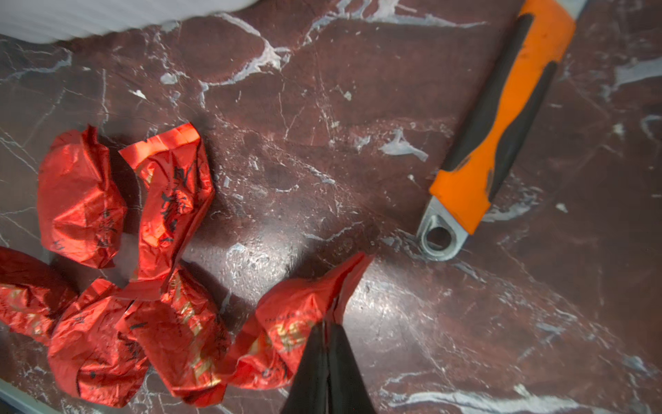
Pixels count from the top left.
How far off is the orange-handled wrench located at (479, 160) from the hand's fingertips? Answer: Approximately 0.102 meters.
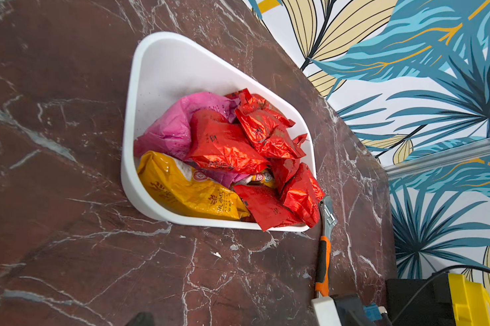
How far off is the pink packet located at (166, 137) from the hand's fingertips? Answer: Approximately 0.149 meters.
